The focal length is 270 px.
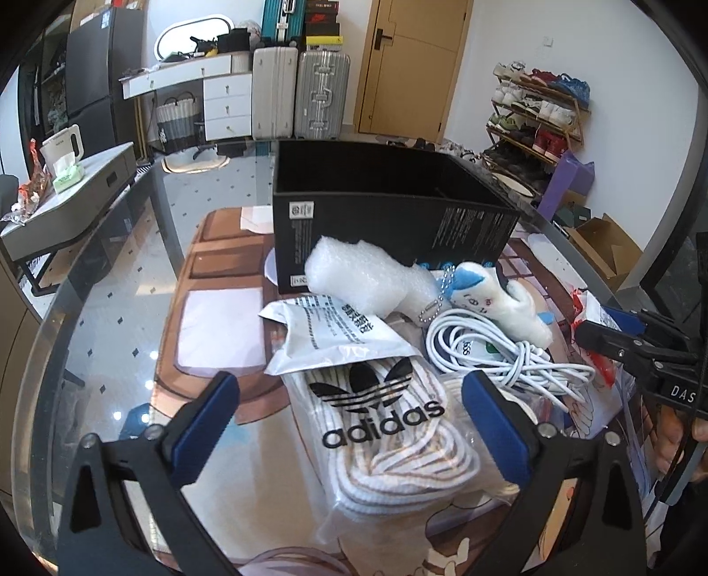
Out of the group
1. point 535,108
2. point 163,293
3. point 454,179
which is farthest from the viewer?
point 535,108

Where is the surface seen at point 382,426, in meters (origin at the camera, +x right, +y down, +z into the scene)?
(0.011, 0.048, 0.090)

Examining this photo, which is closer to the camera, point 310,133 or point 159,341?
point 159,341

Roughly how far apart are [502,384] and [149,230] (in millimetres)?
342

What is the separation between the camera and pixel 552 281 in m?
0.250

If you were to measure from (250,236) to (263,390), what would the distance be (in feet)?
0.469

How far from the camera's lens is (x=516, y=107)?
1157mm

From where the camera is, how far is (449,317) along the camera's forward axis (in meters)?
0.163

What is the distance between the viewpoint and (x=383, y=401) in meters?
0.099

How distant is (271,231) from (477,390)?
0.683 ft

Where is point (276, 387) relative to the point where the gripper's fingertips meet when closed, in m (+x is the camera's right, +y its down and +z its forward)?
(-0.041, 0.015, 0.006)

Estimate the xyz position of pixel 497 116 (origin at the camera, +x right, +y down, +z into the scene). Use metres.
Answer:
(1.007, -1.241, 1.400)

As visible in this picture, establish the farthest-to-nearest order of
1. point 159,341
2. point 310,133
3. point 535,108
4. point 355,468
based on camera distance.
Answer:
point 310,133, point 535,108, point 159,341, point 355,468

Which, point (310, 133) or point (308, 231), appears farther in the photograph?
point (310, 133)

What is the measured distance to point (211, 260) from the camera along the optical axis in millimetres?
198

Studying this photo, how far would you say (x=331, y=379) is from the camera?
0.360 ft

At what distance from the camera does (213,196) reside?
28.1cm

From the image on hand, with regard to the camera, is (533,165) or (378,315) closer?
(378,315)

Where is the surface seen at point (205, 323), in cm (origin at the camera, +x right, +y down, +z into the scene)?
(-9.5, 1.8, 15.7)

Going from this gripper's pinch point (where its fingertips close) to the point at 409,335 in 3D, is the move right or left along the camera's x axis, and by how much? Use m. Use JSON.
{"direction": "right", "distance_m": 0.037}

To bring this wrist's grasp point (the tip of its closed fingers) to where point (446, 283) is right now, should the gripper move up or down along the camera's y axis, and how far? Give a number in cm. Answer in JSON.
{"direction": "up", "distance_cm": 4.1}

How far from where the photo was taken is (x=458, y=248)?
7.36 inches

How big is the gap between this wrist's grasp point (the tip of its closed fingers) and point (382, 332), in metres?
0.022

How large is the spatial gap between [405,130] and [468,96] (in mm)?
730

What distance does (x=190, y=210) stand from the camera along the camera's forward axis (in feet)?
0.845

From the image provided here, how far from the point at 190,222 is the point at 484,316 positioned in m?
0.280

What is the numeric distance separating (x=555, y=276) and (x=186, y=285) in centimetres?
37.6
